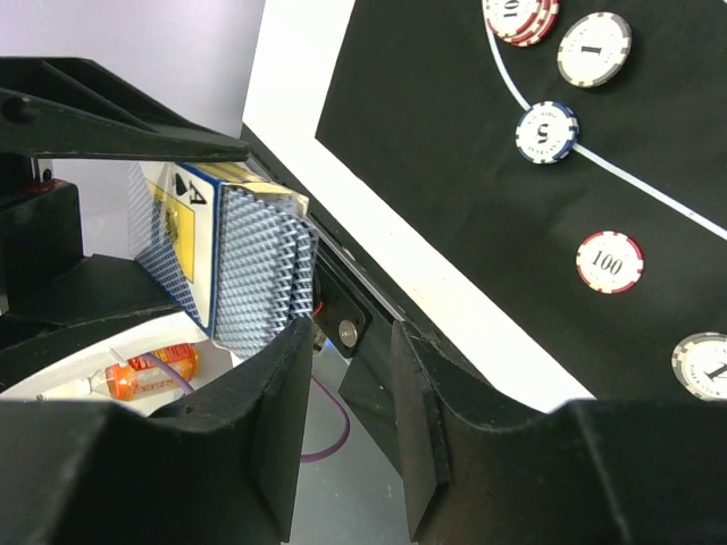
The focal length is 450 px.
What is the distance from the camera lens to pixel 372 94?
42.6 cm

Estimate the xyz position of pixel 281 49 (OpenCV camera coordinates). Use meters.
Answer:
(-0.095, -0.263, 0.527)

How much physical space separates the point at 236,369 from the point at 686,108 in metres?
0.28

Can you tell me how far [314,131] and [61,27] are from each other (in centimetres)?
29.5

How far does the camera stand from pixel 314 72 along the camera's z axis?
48.7 cm

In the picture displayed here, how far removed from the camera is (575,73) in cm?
27.0

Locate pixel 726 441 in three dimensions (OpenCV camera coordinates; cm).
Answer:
(2.7, 1.3, 3.3)

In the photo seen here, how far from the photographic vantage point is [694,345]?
9.92 inches

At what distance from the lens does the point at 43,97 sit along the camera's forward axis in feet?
0.55

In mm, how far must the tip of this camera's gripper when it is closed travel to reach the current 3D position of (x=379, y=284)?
310

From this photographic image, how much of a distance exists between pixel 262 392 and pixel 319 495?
598 mm

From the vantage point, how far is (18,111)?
5.33 inches

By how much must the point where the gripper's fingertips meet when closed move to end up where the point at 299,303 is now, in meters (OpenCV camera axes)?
(-0.018, -0.008, 0.001)

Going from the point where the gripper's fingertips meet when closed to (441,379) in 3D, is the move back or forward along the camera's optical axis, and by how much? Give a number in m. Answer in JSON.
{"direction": "back", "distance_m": 0.058}

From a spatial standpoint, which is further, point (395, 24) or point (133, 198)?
point (395, 24)

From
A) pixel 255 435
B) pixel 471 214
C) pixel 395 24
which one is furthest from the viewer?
pixel 395 24

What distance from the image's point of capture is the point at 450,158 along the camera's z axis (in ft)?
1.21

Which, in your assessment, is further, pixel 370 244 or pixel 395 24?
pixel 370 244

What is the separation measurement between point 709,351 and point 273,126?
1.633 ft

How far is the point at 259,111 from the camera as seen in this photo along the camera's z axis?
0.59 m

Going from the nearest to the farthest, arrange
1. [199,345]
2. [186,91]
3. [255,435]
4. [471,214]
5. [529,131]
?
[255,435] → [529,131] → [471,214] → [186,91] → [199,345]

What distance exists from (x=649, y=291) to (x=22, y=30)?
0.62 meters

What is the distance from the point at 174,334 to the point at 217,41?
1.309ft

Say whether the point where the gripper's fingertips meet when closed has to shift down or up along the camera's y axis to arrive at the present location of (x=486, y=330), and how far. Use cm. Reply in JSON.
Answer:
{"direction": "down", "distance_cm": 3.1}

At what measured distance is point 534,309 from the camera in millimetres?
331

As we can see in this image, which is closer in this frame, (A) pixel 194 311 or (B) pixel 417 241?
(A) pixel 194 311

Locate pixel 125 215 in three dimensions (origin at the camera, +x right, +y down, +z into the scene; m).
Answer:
(-0.353, -0.083, 0.665)
